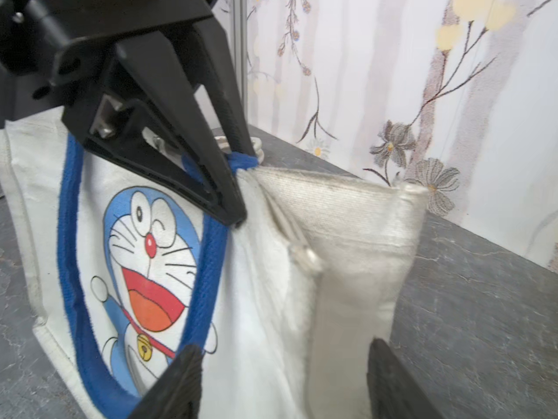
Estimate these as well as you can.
i need the depth for the surface at 379,54
Report lengths in cm. Digits only. -> 56.2
Tell me if the surface at 86,135 is nearer to the camera than 21 cm. -> yes
The surface at 546,275 — depth? Report lengths in cm. Digits only. -> 43.4
Checking: how far is the surface at 458,347 from my camera right now? Report lengths in cm. Digits only. -> 33.7
How far apart are the surface at 86,135 and the surface at 540,362 in real space, point to point? Report lengths in cm. Digits only. -> 45.4
Determine whether the surface at 540,362 or the surface at 379,153 is closer to the camera. -> surface at 540,362
